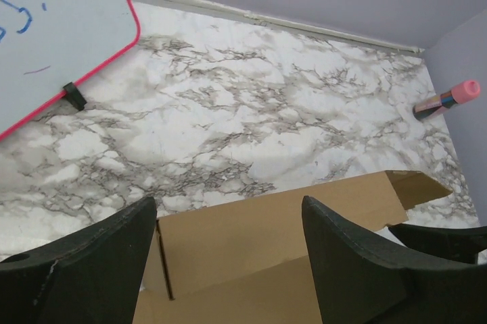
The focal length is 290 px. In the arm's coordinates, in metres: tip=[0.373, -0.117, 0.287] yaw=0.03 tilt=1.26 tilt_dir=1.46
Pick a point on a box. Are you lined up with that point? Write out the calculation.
Box: at (228, 273)
Going straight down, the gripper lands at: (185, 226)
Gap right in the image: about 0.034 m
Gap up in the image: about -0.033 m
Image right, in the arm's axes = (cos(yaw), sin(yaw)) = (cos(0.03), sin(0.03)) = (1.000, 0.030)
Image up, in the arm's axes = (-sin(yaw), cos(yaw)) = (-0.030, 1.000)
Move = gap right * image right + gap up * image up = 0.034 * (1.000, 0.030) + (-0.033) * (-0.030, 1.000) = (0.035, -0.032) m
New position = tip + move = (0.373, -0.117) + (0.035, -0.032) = (0.408, -0.149) m
Length of the move = sqrt(0.035^2 + (-0.032)^2) = 0.047 m
Lined up (within 0.02 m)? 0.047 >= 0.02, so no
